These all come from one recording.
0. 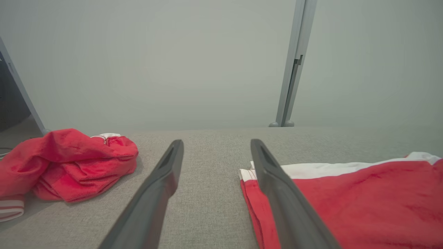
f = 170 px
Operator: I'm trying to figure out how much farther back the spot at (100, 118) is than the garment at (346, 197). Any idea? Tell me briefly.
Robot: The spot at (100, 118) is 46.5 cm farther back.
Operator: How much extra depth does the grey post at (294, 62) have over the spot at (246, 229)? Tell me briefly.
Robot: About 44.3 cm further away.
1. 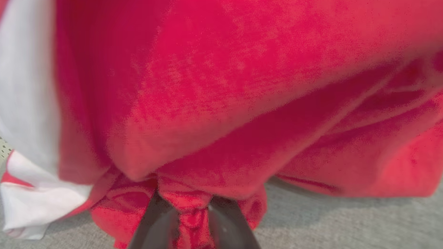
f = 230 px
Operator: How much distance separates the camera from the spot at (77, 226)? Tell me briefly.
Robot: I'd say 10.3 cm.
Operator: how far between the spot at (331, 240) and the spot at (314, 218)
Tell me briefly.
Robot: Around 1.1 cm.
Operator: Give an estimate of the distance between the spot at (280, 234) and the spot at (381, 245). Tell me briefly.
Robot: Somewhere around 4.2 cm.
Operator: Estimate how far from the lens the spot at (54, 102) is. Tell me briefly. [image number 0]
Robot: Roughly 62.3 cm.
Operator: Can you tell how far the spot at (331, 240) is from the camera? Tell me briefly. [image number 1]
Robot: Looks like 10.0 cm.
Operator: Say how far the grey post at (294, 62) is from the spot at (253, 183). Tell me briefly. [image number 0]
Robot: Straight line: 56.7 cm.
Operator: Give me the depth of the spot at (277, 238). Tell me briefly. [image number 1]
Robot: I'd say 10.0 cm.
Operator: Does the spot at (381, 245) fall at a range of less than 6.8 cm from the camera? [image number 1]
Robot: nope
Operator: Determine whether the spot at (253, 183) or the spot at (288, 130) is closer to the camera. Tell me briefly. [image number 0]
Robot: Pretty sure it's the spot at (253, 183).
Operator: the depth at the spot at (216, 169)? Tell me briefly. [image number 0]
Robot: Maybe 27.3 cm.
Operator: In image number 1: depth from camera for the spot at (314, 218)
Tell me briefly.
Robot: About 10.5 cm from the camera.
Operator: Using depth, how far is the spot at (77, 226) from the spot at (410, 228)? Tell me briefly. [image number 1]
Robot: They're about 15.3 cm apart.
